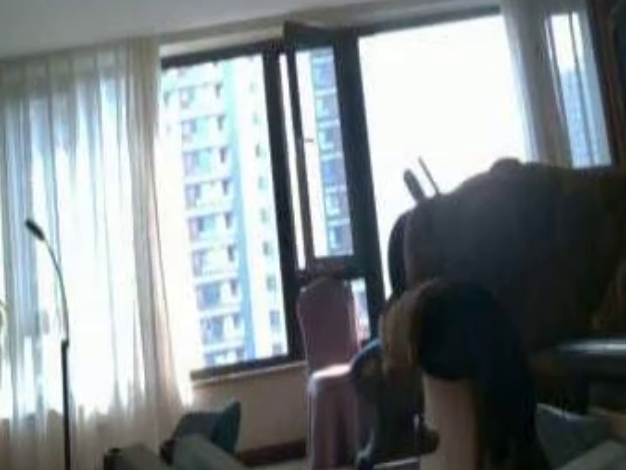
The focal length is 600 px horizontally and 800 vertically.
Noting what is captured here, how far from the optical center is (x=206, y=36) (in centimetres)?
429.4

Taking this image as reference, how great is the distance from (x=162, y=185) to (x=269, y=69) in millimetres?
1011

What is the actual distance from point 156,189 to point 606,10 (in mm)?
3223

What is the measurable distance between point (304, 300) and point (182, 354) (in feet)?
2.751

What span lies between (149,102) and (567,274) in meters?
3.015

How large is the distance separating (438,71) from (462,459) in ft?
10.329

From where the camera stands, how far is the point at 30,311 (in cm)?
406.7

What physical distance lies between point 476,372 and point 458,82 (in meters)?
3.072

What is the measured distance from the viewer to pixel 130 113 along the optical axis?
164.78 inches

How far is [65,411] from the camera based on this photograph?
3.936 meters

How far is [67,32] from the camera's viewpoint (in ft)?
12.792

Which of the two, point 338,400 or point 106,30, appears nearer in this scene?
point 338,400

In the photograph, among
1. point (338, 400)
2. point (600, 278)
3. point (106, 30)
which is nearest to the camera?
point (600, 278)

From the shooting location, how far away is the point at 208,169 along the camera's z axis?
4.346m

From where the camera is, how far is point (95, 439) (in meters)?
3.928

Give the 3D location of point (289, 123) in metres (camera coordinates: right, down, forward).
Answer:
(-0.164, -0.609, 4.368)

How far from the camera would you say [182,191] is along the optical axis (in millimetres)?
4321

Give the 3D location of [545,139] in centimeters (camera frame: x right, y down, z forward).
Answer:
(158.1, -48.7, 399.3)

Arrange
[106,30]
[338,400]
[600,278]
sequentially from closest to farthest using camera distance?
[600,278] → [338,400] → [106,30]

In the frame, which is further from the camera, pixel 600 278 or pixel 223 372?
pixel 223 372

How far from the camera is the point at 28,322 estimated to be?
13.326 ft

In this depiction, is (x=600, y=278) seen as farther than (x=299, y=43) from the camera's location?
No

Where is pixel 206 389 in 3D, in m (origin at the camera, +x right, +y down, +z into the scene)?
(-0.683, 0.747, 3.940)
